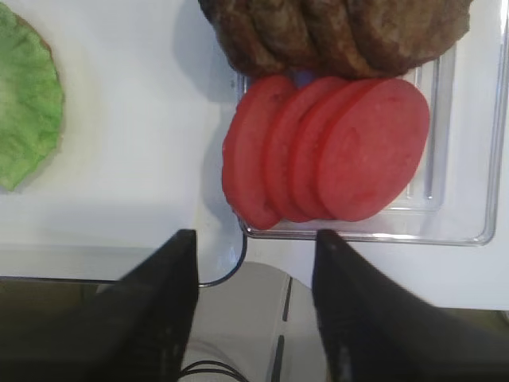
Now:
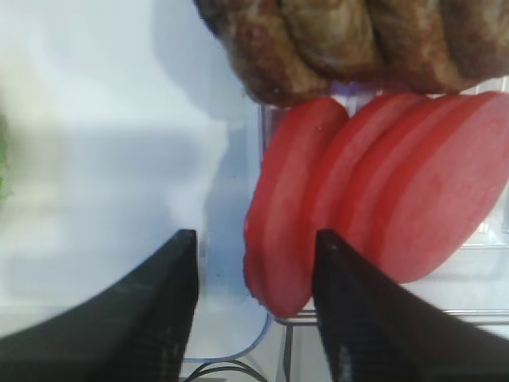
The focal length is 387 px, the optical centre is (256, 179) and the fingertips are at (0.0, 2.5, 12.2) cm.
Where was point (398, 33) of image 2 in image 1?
[322, 32]
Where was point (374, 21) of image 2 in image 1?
[307, 25]
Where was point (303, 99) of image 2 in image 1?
[265, 72]
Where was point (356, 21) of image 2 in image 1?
[294, 22]
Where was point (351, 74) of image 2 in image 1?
[295, 58]
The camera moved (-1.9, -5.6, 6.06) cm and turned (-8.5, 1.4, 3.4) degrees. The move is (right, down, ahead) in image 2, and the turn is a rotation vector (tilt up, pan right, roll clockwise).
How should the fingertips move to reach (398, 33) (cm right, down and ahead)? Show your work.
In image 1: (322, 32)
Lens distortion: small
With the camera's turn undone = (322, 32) rotated by (8.5, -1.4, -3.4) degrees = (306, -41)
Disparity in x = 306 - 398 = -92 px
Pixels from centre = 306 - 256 = 50 px
Depth = (focal length · move right - pixels from centre · move ahead) / disparity = (387 · (-1.9) - 50 · 6.06) / (-92) = (-735.3 - 303) / (-92) = -1038.3 / (-92) = 11.3 cm
Right of the camera = (x - centre x) · depth / focal length = (398 - 256) · 11.3 / 387 = 4.1 cm
Down from the camera = (y - centre y) · depth / focal length = (33 - 179) · 11.3 / 387 = -4.3 cm
From the fingertips = (right, down, depth) - fingertips = (4.1, -4.3, 11.3) - (0.0, 2.5, 12.2) = (4.1, -6.8, -0.9) cm
Is that point where the fingertips would close? no
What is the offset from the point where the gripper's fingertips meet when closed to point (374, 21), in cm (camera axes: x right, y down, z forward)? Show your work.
In image 1: (307, 25)
Lens distortion: small
With the camera's turn undone = (307, 25) rotated by (8.5, -1.4, -3.4) degrees = (289, -48)
Disparity in x = 289 - 374 = -85 px
Pixels from centre = 289 - 256 = 33 px
Depth = (focal length · move right - pixels from centre · move ahead) / disparity = (387 · (-1.9) - 33 · 6.06) / (-85) = (-735.3 - 199.98) / (-85) = -935.28 / (-85) = 11.0 cm
Right of the camera = (x - centre x) · depth / focal length = (374 - 256) · 11.0 / 387 = 3.4 cm
Down from the camera = (y - centre y) · depth / focal length = (21 - 179) · 11.0 / 387 = -4.5 cm
From the fingertips = (right, down, depth) - fingertips = (3.4, -4.5, 11.0) - (0.0, 2.5, 12.2) = (3.4, -7.0, -1.2) cm
Is that point where the fingertips would close? no
